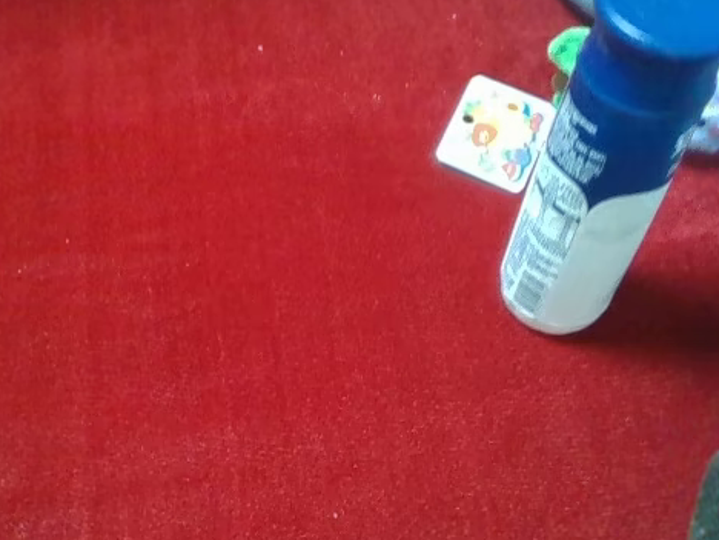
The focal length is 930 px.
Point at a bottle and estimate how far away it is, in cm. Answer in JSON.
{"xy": [672, 13], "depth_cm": 29.4}
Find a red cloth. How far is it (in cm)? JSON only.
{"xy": [140, 268], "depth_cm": 45.6}
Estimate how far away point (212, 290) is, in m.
0.450
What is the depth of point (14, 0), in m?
0.554
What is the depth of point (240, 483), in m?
0.400
